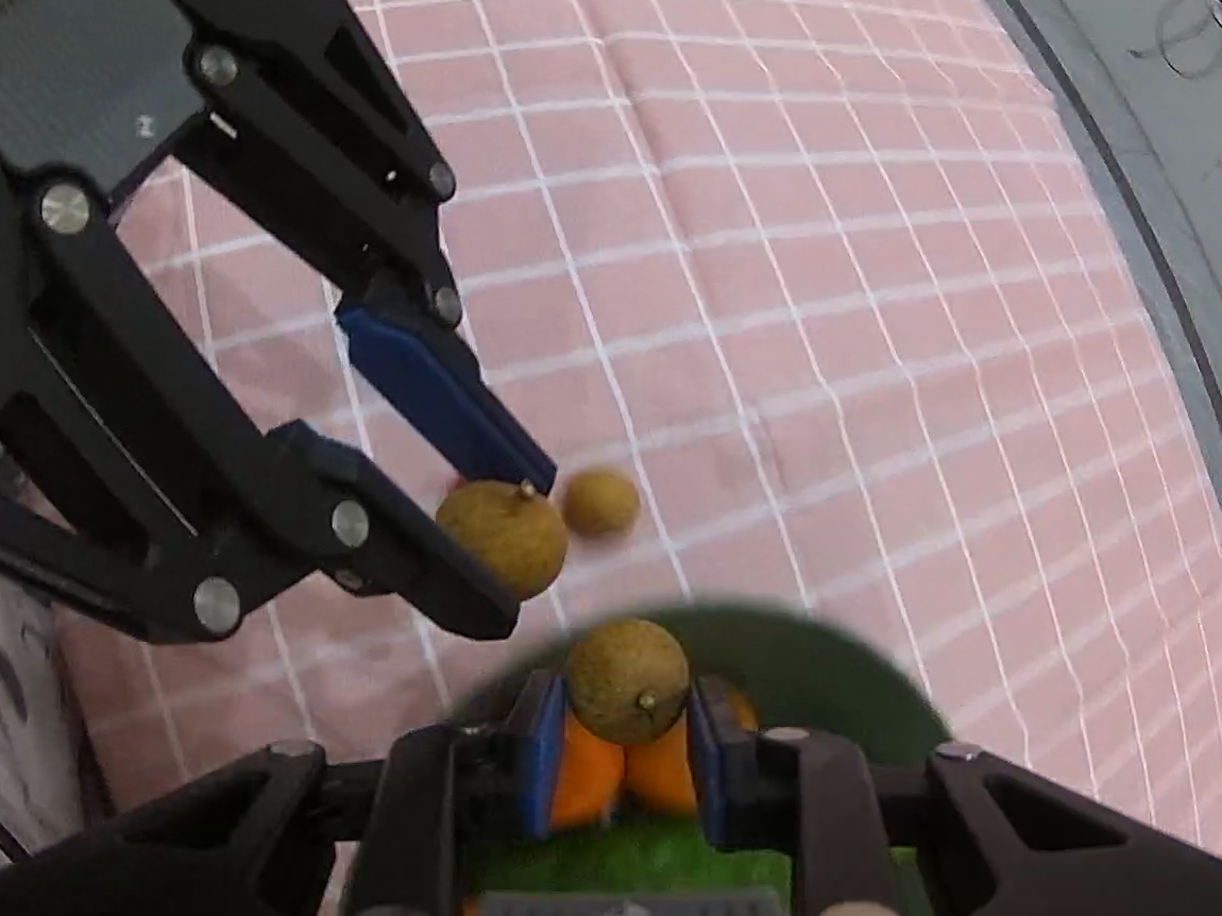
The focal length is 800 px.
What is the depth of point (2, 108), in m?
0.070
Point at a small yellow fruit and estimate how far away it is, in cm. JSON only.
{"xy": [600, 498], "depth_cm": 26.6}
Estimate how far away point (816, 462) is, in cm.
32.3
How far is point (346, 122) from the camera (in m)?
0.135
